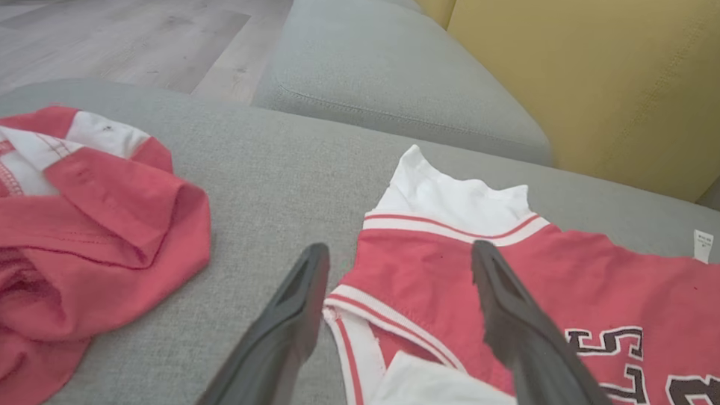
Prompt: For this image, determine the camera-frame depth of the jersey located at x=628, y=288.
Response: 265 mm

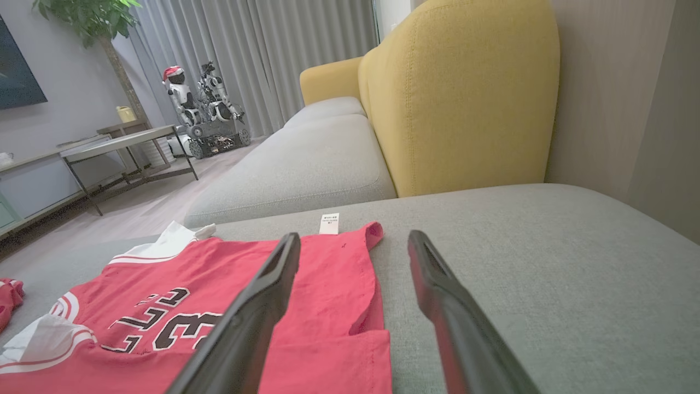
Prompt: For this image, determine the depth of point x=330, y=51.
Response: 3283 mm

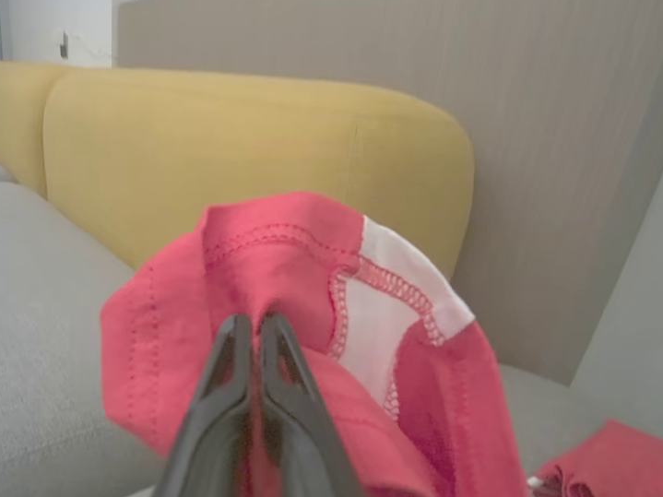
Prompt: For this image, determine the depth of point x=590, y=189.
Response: 637 mm

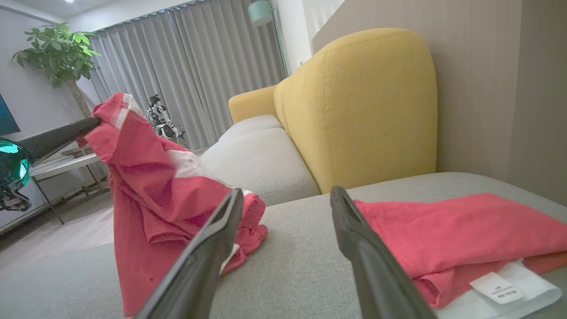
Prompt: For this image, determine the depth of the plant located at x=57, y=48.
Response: 2409 mm

